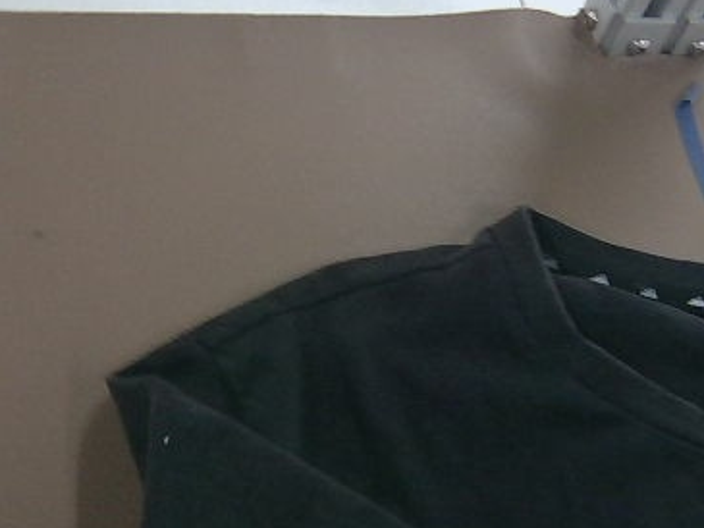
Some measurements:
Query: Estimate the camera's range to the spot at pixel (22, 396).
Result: From the viewpoint of this photo, the spot at pixel (22, 396) is 29.3 centimetres away.
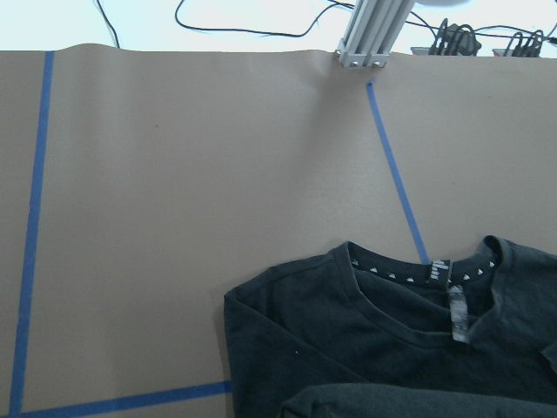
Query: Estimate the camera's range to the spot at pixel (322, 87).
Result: From the viewpoint of this photo, the spot at pixel (322, 87) is 53.4 centimetres away.
